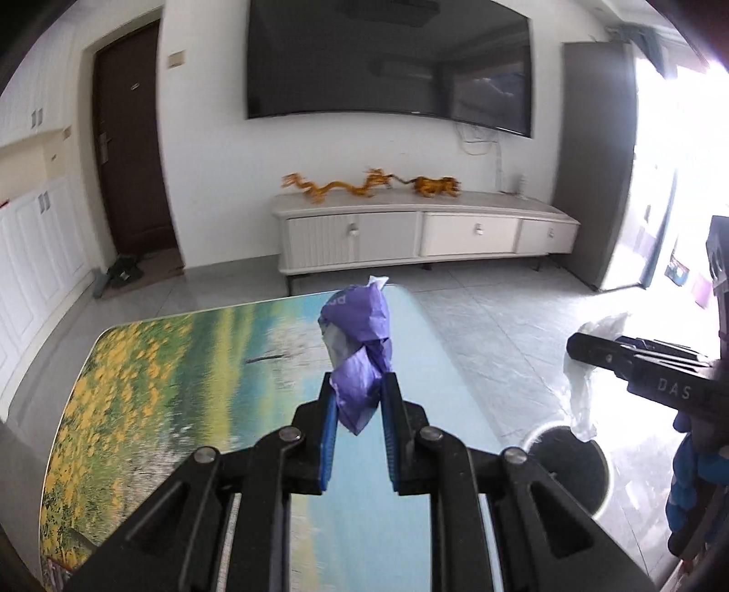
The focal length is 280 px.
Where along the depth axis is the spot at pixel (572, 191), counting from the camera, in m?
1.368 m
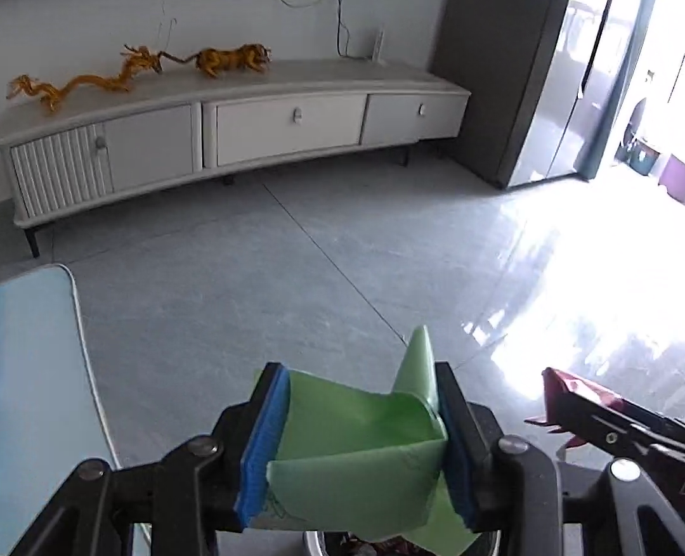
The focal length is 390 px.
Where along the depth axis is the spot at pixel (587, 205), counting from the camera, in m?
1.774 m
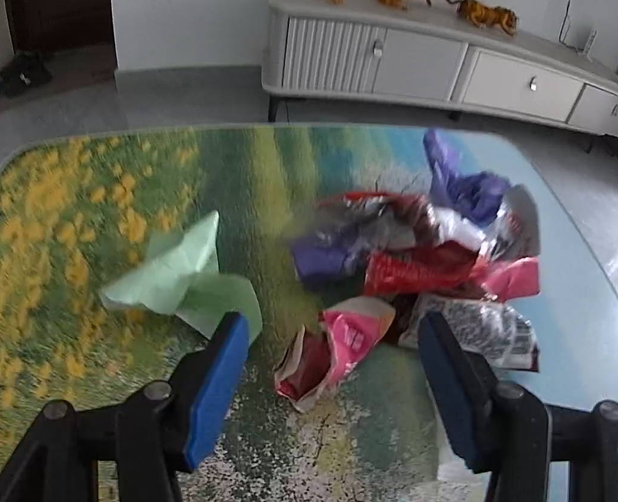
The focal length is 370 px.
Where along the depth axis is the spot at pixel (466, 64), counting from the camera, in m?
1.010 m
